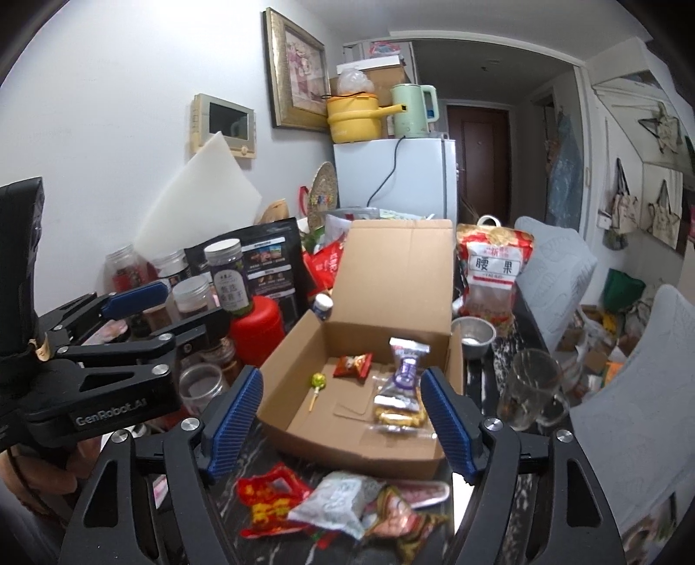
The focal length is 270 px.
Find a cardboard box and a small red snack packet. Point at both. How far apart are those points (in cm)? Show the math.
Cardboard box: pixel (394, 281), depth: about 49.9 cm
Small red snack packet: pixel (351, 365), depth: about 46.5 cm
Gap in the image plane: about 17.2 cm
Depth gap = 49.9 - 46.5 = 3.4 cm
Total distance = sqrt(gap in the image plane^2 + depth gap^2) = sqrt(17.2^2 + 3.4^2) = 17.5 cm
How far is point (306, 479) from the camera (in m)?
0.309
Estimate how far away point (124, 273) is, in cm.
33.2
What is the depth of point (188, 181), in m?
0.462
